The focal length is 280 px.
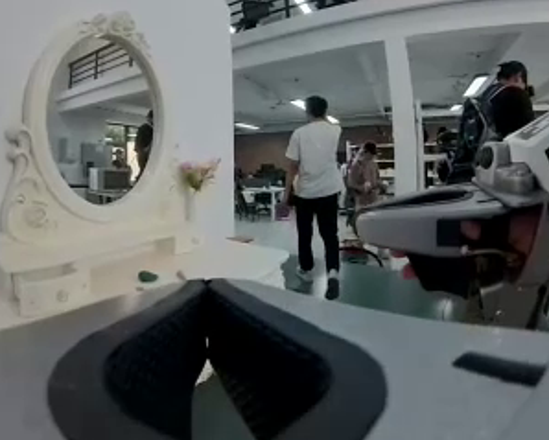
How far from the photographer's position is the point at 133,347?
70 millimetres

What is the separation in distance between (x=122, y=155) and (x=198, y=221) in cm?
47.5

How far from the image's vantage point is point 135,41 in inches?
29.43

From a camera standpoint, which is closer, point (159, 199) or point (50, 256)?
point (50, 256)

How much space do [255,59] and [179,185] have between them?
2.85m

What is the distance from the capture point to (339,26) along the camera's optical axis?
8.799 feet

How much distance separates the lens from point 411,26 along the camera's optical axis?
2.40 metres

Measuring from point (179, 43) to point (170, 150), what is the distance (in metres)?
0.51

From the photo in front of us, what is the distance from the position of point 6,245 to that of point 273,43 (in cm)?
347.2

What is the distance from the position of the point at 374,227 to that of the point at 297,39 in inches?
135.38

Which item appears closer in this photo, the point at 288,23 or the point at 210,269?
the point at 210,269

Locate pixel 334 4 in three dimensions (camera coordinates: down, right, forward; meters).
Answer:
(-2.655, 0.925, 2.939)

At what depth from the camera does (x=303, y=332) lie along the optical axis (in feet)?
0.27

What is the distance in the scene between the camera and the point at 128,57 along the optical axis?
0.80 meters

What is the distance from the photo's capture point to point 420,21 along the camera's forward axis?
2.35m

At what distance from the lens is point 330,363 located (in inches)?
2.74

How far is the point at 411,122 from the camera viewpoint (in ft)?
8.65

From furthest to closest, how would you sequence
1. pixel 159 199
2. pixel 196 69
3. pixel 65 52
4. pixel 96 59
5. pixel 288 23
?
1. pixel 288 23
2. pixel 196 69
3. pixel 159 199
4. pixel 96 59
5. pixel 65 52

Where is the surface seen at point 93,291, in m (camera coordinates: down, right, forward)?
(0.206, -0.440, 0.619)

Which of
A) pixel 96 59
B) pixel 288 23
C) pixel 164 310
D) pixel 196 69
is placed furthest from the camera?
pixel 288 23

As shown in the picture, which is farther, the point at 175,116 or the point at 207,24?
the point at 207,24

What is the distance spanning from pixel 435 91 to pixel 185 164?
4.58m

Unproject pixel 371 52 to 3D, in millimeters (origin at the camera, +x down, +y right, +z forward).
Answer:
(-1882, 1241, 2931)
